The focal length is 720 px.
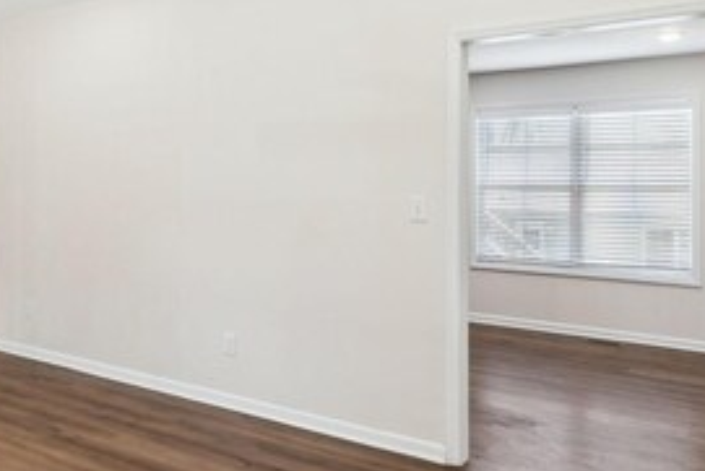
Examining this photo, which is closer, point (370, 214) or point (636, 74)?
point (370, 214)

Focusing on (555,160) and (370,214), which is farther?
(555,160)

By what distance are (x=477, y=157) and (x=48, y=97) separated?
13.8ft

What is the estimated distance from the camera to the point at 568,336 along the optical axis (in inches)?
273

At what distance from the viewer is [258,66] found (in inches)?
160

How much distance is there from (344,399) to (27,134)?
10.2 feet

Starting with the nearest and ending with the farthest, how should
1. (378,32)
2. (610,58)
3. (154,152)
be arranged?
(378,32) → (154,152) → (610,58)

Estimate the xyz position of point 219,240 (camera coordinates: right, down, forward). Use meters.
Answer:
(-0.82, 0.03, 4.28)

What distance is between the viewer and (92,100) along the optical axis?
473 centimetres

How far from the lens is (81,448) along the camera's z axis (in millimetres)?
3535

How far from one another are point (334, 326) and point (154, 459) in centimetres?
115

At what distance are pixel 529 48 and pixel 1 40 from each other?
4182mm

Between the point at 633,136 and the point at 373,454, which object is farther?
the point at 633,136

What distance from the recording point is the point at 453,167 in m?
3.53

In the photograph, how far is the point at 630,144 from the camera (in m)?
6.77

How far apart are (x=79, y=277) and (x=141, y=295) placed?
2.04ft

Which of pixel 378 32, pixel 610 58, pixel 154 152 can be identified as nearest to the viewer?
pixel 378 32

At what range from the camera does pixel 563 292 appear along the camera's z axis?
705cm

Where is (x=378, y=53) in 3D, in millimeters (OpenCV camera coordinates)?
(104, -931, 3711)

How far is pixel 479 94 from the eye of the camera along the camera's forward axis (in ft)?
24.2

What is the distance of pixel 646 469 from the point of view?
384 cm

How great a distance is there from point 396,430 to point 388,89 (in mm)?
1715

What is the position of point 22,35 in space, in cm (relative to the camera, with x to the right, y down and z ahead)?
(-251, -152, 502)
